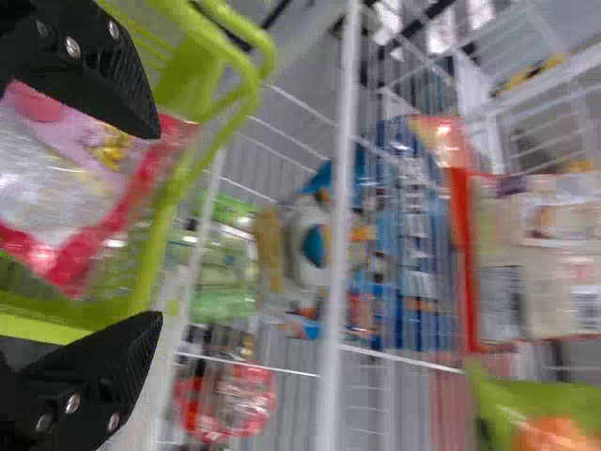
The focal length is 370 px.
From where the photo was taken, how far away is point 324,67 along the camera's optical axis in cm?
191.6

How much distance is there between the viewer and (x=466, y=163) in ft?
1.450

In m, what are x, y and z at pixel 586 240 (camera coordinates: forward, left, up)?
(0.272, -0.209, -0.012)

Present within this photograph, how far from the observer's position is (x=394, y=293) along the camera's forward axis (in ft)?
1.249

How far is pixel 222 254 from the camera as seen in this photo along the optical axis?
0.730 m

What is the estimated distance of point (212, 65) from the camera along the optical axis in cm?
37.9

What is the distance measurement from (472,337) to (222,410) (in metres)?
0.364

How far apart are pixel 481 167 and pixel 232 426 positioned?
1.556ft

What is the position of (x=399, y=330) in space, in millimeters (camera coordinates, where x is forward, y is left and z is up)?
(369, -95, -107)

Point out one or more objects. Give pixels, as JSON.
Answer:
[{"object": "pink bag", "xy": [76, 188]}]

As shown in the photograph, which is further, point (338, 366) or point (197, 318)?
point (197, 318)

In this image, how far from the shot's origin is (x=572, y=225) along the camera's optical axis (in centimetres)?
27.9

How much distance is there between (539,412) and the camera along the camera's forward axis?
0.259 m

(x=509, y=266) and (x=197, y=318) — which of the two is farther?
(x=197, y=318)

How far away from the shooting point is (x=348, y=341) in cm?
40.9

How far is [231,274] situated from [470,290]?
0.507 meters

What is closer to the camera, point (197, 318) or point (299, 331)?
point (299, 331)

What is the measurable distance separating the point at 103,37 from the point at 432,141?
37.7 centimetres
